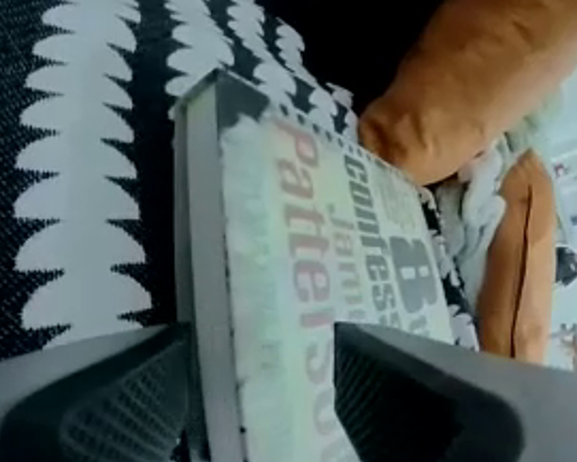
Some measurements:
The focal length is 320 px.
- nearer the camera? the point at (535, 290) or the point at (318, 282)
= point at (318, 282)
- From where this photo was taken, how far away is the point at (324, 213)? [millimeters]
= 156
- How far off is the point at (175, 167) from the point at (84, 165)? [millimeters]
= 35
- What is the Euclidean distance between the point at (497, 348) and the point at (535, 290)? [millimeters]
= 116
